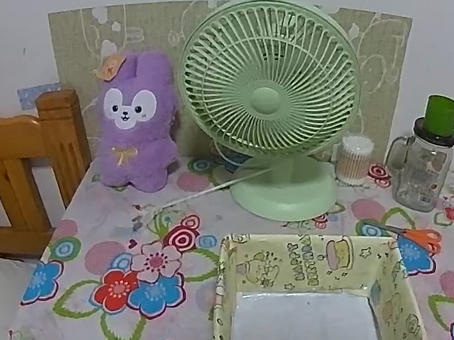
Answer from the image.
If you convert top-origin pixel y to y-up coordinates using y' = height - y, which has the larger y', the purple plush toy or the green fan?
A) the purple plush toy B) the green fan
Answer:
B)
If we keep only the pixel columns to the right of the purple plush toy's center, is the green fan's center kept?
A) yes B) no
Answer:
A)
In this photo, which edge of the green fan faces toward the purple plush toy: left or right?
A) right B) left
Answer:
B)
